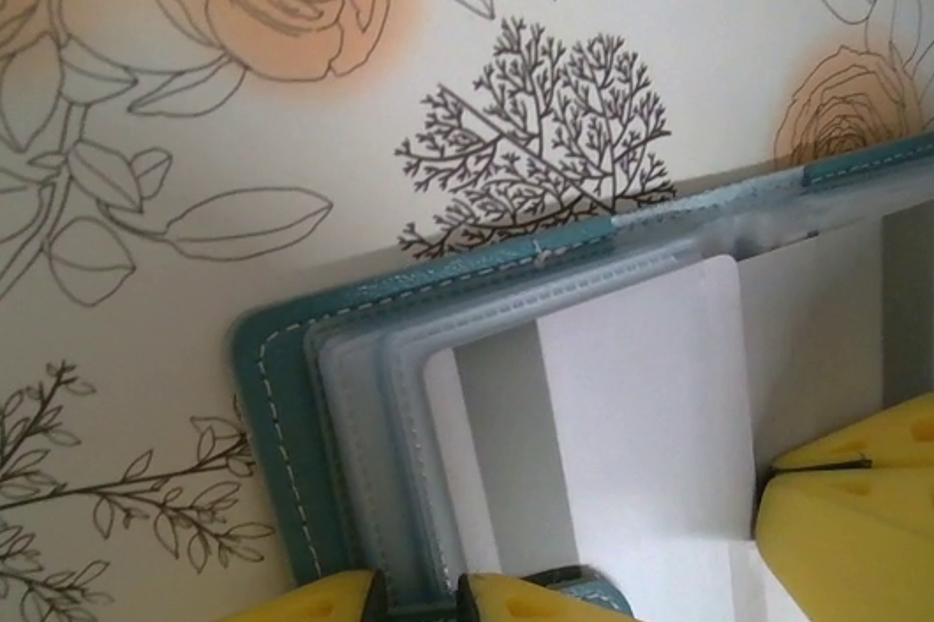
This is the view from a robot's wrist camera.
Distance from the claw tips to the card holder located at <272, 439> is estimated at 1.2 inches.
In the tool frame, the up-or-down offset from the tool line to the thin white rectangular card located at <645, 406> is 0.7 inches up.
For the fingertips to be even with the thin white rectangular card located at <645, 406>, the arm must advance 0.8 inches.
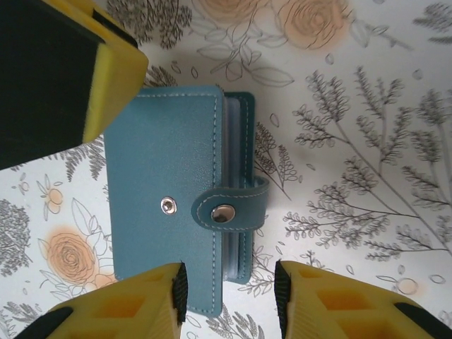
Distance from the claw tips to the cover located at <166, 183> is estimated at 2.0 inches.
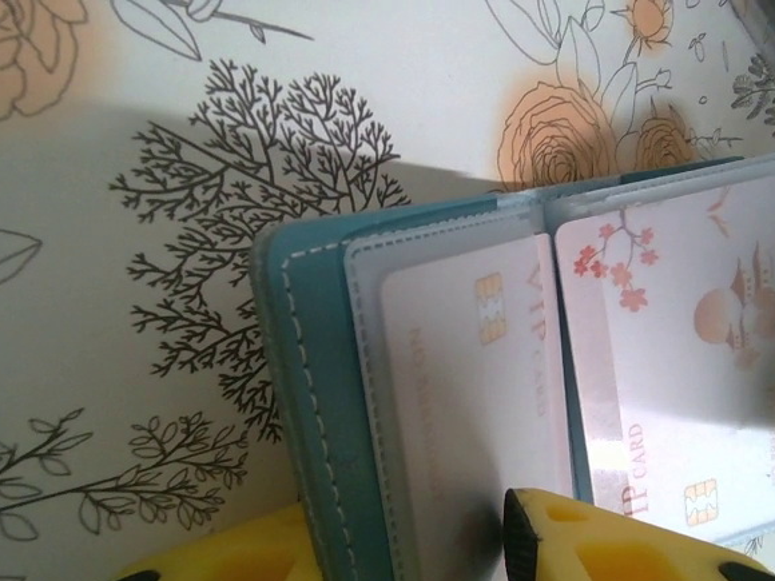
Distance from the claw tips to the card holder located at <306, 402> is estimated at 1.7 inches.
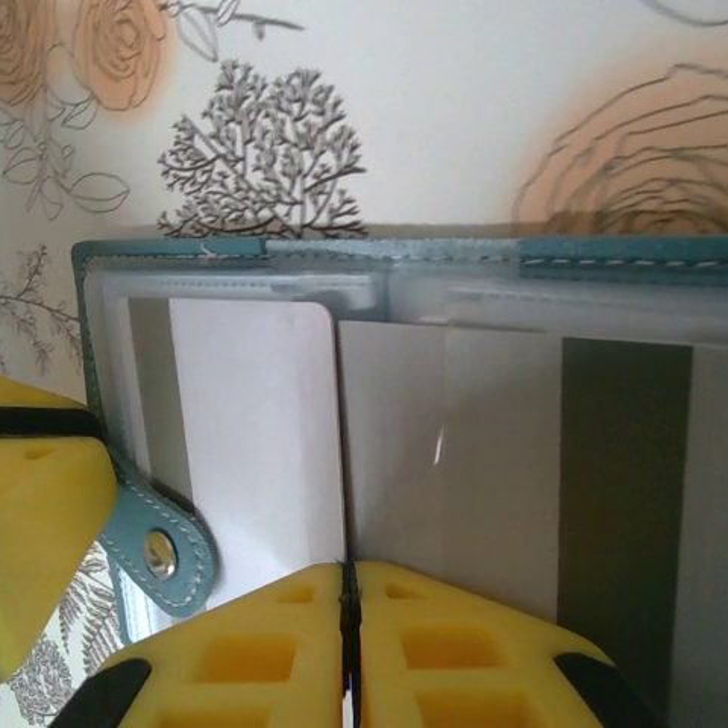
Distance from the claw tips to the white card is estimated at 1.1 inches.
